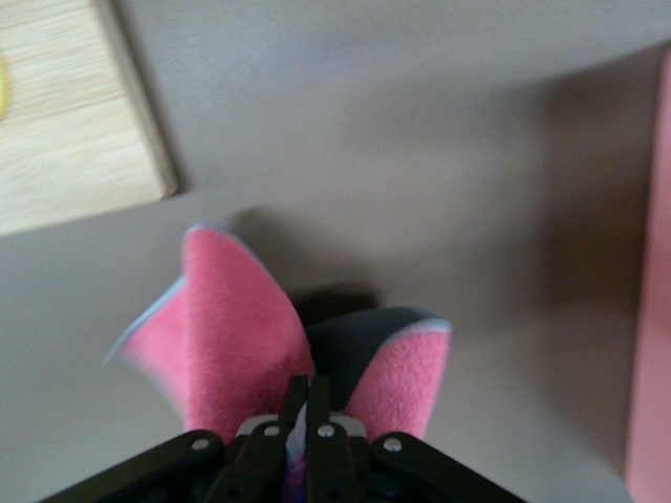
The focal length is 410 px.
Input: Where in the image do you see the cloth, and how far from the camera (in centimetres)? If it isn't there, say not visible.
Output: (252, 335), 17.3cm
